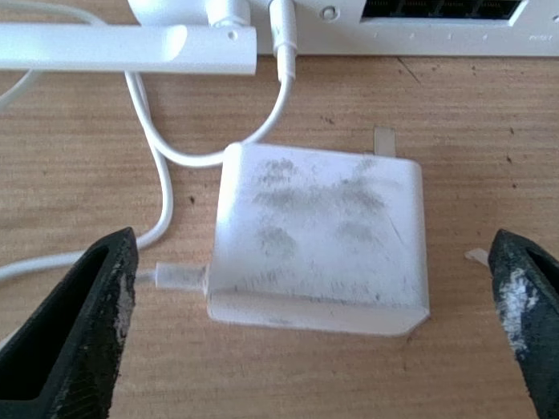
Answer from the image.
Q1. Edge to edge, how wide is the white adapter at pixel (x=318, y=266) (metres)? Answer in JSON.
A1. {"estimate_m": 0.054}

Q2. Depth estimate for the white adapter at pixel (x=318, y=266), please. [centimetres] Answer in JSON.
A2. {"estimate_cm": 13.2}

